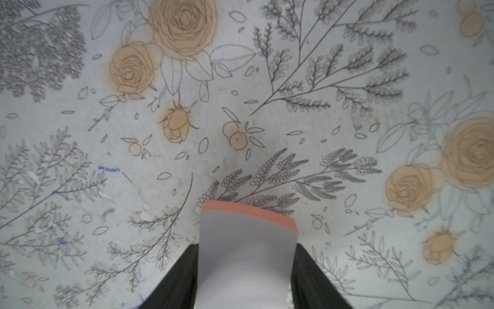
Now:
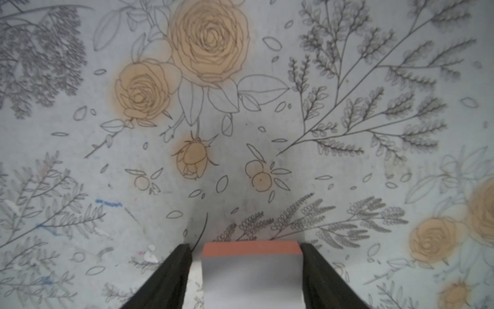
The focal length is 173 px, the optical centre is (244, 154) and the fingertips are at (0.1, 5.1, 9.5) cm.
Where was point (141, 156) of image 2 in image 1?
[133, 125]
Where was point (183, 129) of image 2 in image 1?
[167, 98]
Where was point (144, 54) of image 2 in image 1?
[131, 38]
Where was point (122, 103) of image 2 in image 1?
[115, 81]
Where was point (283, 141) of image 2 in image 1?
[254, 102]
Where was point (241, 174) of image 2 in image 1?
[219, 135]
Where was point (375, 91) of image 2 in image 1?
[335, 49]
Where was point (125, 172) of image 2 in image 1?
[121, 141]
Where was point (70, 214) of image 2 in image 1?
[78, 181]
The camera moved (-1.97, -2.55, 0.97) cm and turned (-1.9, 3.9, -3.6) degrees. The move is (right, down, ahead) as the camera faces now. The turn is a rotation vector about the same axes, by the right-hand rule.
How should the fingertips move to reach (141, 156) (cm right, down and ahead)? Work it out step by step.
Same point in image 1: (133, 125)
Lens distortion: small
Without the rotation = (133, 125) rotated by (1.9, -3.9, 3.6) degrees = (117, 110)
Parallax in y = 110 - 156 = -46 px
Pixels from centre = 110 - 154 = -44 px
Depth = (focal length · move down - pixels from centre · move ahead) / parallax = (173 · (-2.55) - (-44) · 0.97) / (-46) = (-441.15 - (-42.68)) / (-46) = -398.47 / (-46) = 8.7 cm
Right of the camera = (x - centre x) · depth / focal length = (141 - 244) · 8.7 / 173 = -5.2 cm
Down from the camera = (y - centre y) · depth / focal length = (156 - 154) · 8.7 / 173 = 0.1 cm
From the fingertips = (right, down, depth) - fingertips = (-5.2, 0.1, 8.7) - (0.1, 5.1, 9.5) = (-5.3, -5.0, -0.8) cm
Between the fingers? no
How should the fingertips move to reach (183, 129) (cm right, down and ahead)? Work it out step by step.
Same point in image 1: (167, 98)
Lens distortion: small, but non-square pixels can throw off triangulation
Estimated depth ≈ 9.1 cm
Right of the camera = (x - centre x) · depth / focal length = (183 - 244) · 9.1 / 173 = -3.2 cm
Down from the camera = (y - centre y) · depth / focal length = (129 - 154) · 9.1 / 173 = -1.3 cm
From the fingertips = (right, down, depth) - fingertips = (-3.2, -1.3, 9.1) - (0.1, 5.1, 9.5) = (-3.3, -6.4, -0.4) cm
Between the fingers? no
